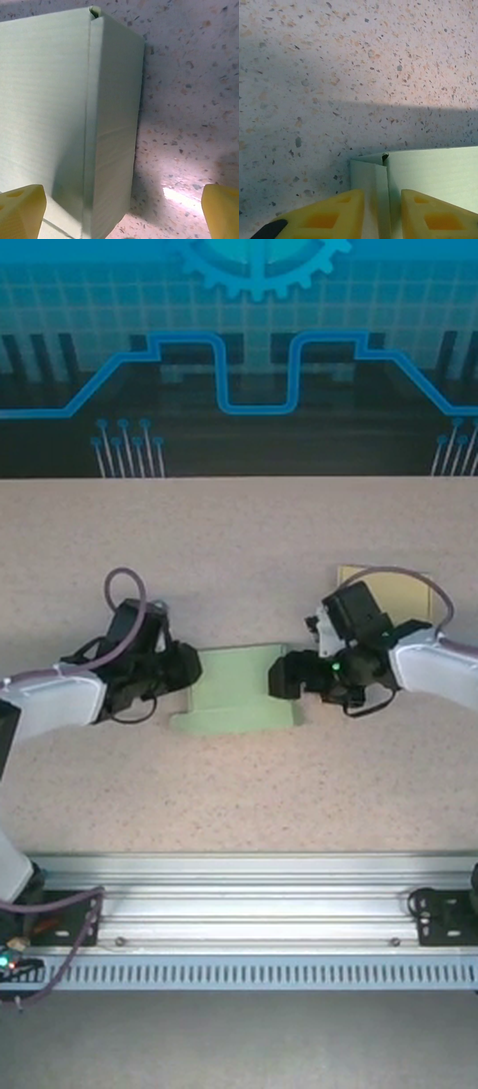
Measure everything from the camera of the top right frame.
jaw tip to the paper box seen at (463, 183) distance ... 51 mm
